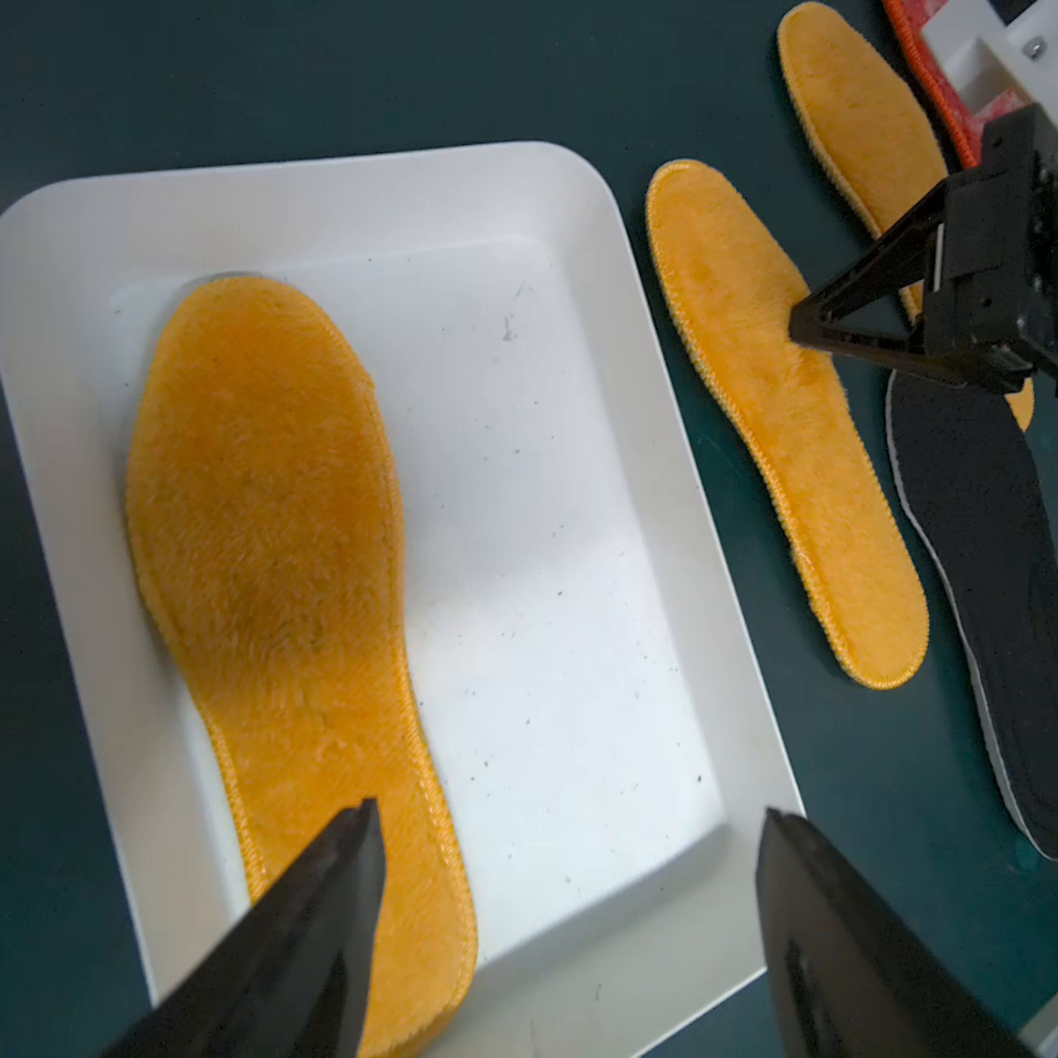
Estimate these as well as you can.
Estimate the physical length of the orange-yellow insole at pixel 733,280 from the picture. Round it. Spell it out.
twenty-three centimetres
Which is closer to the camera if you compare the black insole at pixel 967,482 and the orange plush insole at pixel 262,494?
the orange plush insole
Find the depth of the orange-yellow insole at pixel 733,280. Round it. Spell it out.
twenty-six centimetres
